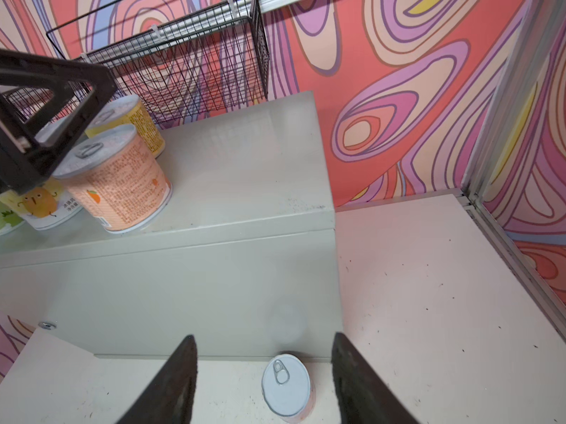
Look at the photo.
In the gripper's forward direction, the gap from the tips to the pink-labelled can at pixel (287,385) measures 14 cm.
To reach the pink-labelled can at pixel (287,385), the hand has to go right.
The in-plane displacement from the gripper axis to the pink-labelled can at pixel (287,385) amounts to 4 cm right and 29 cm down.
